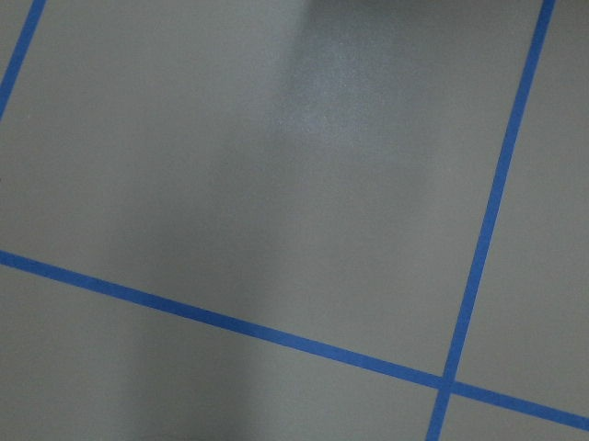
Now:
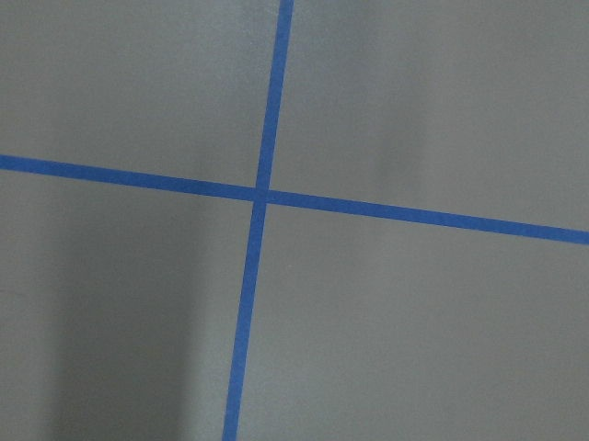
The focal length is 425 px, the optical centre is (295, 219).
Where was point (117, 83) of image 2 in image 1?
[332, 263]
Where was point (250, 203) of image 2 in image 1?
[436, 391]
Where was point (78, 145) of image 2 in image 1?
[290, 315]
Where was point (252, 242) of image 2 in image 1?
[432, 428]
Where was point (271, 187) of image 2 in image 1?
[456, 378]
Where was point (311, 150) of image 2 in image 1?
[497, 348]
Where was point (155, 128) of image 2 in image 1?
[360, 308]
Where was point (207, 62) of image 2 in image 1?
[414, 254]
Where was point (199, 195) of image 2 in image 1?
[390, 376]
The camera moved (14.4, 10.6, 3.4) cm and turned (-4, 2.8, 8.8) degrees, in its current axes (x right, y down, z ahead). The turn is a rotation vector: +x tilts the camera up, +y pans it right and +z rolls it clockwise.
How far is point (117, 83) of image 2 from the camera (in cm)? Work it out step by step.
Same point in image 1: (332, 263)
Lens distortion: small
Without the rotation = (332, 263) rotated by (4, -2.8, -8.8) degrees = (315, 229)
Shift in x = 315 - 117 = 198 px
Pixels from centre = 315 - 295 = 20 px
Depth = (focal length * move right - pixels from centre * move ahead) / shift = (425 * 14.4 - 20 * 3.4) / 198 = (6120 - 68) / 198 = 6052 / 198 = 30.6 cm
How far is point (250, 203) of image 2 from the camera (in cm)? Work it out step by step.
Same point in image 1: (436, 391)
Lens distortion: small
Without the rotation = (436, 391) rotated by (4, -2.8, -8.8) degrees = (432, 334)
Shift in x = 432 - 250 = 182 px
Pixels from centre = 432 - 295 = 137 px
Depth = (focal length * move right - pixels from centre * move ahead) / shift = (425 * 14.4 - 137 * 3.4) / 182 = (6120 - 465.8) / 182 = 5654.2 / 182 = 31.1 cm
